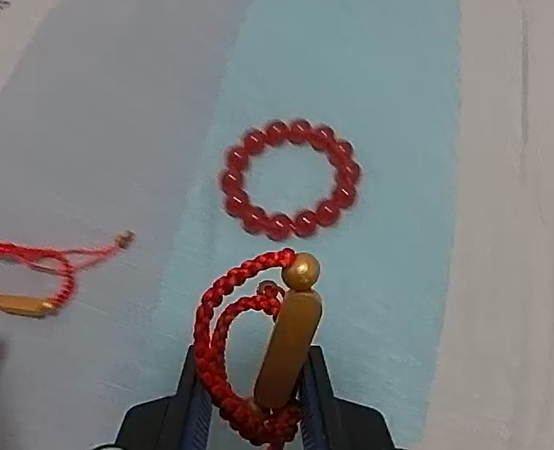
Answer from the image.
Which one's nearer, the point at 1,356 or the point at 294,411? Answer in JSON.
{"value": "point at 294,411"}

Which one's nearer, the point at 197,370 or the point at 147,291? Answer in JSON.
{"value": "point at 197,370"}

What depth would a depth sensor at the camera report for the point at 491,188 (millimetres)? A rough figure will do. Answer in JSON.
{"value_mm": 284}

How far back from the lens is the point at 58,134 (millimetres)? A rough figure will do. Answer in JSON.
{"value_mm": 293}

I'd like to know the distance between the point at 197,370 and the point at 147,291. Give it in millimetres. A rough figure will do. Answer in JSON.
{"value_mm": 164}

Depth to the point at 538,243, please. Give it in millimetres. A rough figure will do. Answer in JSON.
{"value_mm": 271}

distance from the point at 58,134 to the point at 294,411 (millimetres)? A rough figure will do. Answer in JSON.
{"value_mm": 247}

